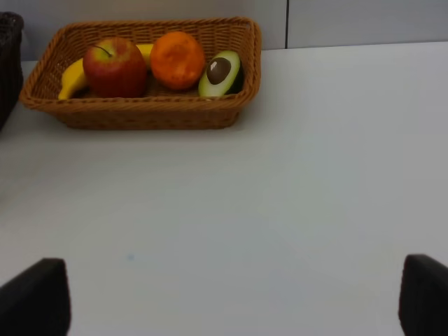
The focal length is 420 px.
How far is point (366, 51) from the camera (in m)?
0.64
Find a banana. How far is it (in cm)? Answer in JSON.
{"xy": [71, 78], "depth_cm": 55.7}
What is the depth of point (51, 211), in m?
0.48
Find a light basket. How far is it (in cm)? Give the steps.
Location: (147, 114)
Edge pixels: (31, 72), (260, 72)
Size in the image = 260 − 31 = 229 px
True size ≈ 29.3 cm
Distance from the camera = focal length × true size ÷ size in the image = 420 × 29.3 ÷ 229 = 53.7 cm
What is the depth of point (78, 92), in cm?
58.9
